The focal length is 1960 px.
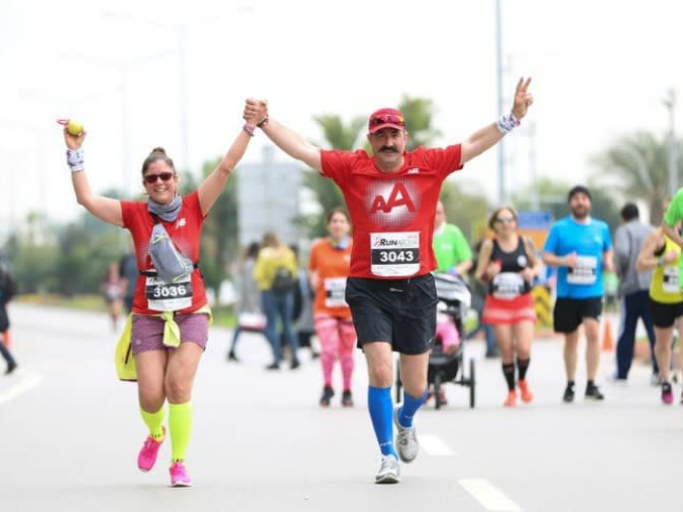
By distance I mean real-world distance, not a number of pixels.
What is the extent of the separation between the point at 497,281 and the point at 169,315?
22.0ft

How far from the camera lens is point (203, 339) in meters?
10.1

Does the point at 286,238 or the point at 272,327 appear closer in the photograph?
the point at 272,327

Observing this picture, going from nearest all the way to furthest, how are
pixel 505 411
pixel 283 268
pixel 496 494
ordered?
1. pixel 496 494
2. pixel 505 411
3. pixel 283 268

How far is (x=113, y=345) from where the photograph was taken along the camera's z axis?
41.3 meters

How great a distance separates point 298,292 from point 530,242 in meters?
9.62

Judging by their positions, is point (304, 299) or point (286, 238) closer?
point (304, 299)

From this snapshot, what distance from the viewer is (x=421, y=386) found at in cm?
1040

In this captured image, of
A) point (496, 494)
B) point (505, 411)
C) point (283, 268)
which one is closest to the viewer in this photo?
point (496, 494)

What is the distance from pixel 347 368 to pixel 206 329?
692 cm

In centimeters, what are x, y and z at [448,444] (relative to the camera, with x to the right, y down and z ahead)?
(69, 122, 1259)

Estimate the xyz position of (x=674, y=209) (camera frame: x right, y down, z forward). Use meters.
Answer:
(2.35, -0.33, 13.84)

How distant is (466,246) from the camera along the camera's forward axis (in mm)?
16415

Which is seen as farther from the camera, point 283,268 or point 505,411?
point 283,268

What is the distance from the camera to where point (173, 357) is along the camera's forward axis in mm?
10045

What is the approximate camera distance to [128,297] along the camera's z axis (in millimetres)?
28520

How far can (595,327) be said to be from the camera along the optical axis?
16783 mm

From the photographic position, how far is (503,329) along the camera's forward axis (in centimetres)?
1632

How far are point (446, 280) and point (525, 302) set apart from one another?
1.12 metres

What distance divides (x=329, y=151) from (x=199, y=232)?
0.81 metres

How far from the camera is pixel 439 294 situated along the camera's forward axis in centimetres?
1533

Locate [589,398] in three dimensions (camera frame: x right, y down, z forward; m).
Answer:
(2.14, 1.23, 16.89)

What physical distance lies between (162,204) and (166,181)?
0.12 metres
